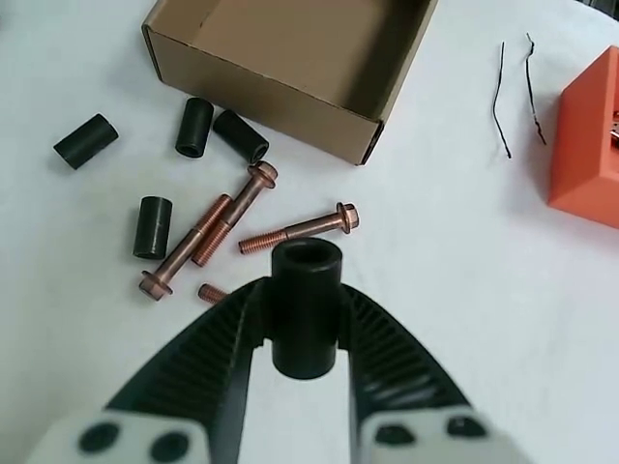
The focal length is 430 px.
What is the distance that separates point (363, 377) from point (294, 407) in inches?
6.40

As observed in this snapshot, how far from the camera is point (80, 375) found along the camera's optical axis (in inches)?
9.25

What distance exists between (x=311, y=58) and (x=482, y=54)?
5.16 inches

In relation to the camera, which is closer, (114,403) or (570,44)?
(114,403)

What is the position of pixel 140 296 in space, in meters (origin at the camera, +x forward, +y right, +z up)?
(0.251, -0.102, -0.037)

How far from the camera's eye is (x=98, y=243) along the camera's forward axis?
0.258m

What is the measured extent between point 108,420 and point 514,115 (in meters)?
0.323

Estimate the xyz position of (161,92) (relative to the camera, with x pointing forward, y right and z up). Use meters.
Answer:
(0.292, -0.105, 0.093)

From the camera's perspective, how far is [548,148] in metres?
0.314

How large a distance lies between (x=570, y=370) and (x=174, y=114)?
0.976 feet

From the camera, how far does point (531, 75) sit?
33.1 cm

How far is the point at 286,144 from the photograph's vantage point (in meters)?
0.291

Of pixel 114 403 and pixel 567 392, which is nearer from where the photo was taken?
pixel 114 403

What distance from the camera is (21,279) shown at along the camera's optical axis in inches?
9.70

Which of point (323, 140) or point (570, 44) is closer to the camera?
point (323, 140)

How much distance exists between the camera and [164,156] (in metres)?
0.279

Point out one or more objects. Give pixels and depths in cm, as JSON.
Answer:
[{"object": "cardboard box", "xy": [251, 92], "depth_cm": 26.3}, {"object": "matte black cylindrical sleeve", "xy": [307, 259], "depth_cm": 13.9}]

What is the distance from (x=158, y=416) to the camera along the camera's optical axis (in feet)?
0.265
